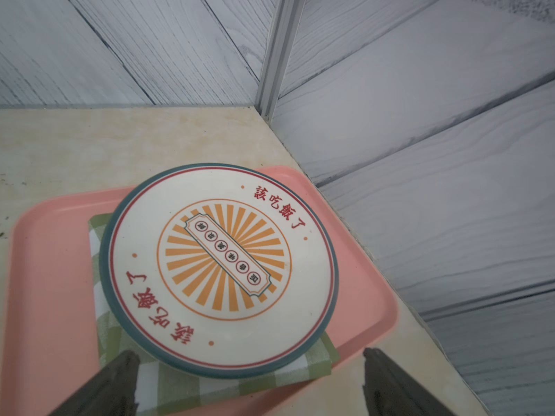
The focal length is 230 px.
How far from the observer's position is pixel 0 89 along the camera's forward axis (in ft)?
0.88

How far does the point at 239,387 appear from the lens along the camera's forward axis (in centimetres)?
14.2

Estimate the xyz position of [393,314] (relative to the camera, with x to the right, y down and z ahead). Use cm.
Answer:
(11.0, 9.6, 23.3)

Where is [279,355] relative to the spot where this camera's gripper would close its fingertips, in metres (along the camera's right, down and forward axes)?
(0.010, 0.039, 0.065)

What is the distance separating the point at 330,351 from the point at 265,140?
0.965 ft

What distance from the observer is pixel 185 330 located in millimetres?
149

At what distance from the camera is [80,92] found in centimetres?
31.7

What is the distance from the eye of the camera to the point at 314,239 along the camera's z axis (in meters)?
0.24

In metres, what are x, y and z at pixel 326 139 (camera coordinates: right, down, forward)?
(0.076, -0.103, 0.397)

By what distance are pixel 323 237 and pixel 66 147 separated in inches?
12.12

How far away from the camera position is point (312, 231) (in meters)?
0.24

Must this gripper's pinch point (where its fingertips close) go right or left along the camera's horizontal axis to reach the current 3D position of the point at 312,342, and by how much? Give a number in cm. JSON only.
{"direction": "right", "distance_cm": 3.4}

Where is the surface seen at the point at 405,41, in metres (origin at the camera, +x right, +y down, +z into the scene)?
(0.150, -0.185, 0.310)

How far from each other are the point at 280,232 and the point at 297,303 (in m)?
0.07

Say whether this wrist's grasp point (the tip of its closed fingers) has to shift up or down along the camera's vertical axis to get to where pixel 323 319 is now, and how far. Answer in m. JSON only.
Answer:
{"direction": "down", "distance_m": 0.027}

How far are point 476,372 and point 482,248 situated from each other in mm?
119

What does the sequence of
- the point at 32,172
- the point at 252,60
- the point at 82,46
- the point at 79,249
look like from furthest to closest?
the point at 252,60, the point at 82,46, the point at 32,172, the point at 79,249

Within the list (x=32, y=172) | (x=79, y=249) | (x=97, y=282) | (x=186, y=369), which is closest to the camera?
(x=186, y=369)

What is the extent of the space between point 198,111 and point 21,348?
0.34 meters

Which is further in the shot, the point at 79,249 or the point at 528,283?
the point at 528,283

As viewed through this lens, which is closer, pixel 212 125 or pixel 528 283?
pixel 528 283

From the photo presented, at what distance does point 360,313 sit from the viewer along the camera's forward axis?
0.738 ft

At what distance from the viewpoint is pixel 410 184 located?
30.9 centimetres

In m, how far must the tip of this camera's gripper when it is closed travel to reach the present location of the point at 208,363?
0.07

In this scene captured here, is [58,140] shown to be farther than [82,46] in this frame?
No

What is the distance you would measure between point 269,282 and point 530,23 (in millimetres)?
306

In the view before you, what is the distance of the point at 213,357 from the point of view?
0.467 feet
